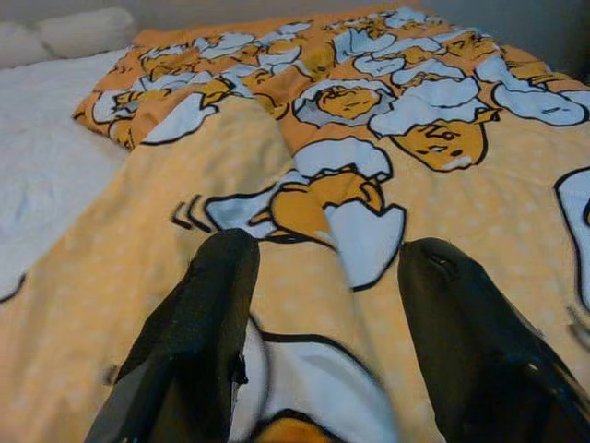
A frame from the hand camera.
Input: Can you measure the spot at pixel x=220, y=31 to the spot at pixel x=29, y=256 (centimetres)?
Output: approximately 95.2 cm
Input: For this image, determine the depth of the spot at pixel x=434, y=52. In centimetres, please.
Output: approximately 79.9 cm
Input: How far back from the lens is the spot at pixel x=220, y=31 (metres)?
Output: approximately 1.148 m
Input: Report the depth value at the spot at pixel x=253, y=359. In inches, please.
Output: approximately 11.1 in
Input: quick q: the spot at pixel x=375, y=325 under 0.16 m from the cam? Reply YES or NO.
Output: NO
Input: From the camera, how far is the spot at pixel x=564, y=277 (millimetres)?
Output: approximately 325 mm
